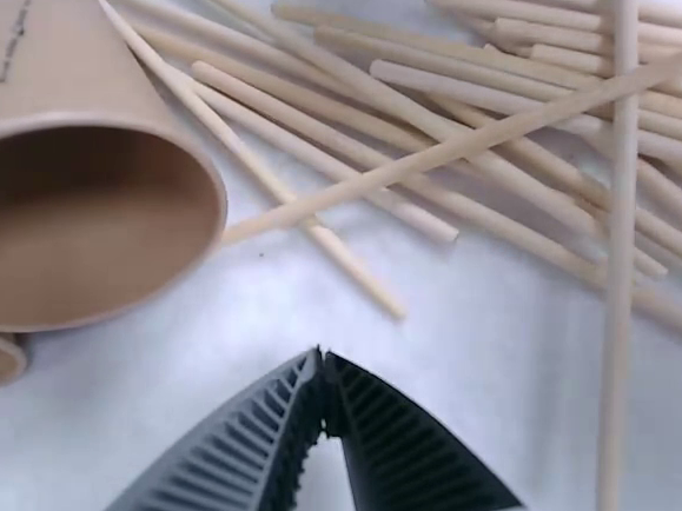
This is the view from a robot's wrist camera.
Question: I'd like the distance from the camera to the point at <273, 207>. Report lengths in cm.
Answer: 16.3

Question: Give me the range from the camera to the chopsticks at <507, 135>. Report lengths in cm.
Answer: 14.7

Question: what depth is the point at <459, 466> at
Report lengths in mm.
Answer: 88

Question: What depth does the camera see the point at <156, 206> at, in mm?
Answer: 151

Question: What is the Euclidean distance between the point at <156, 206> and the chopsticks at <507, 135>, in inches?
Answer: 3.9

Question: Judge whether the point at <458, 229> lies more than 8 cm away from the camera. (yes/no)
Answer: yes

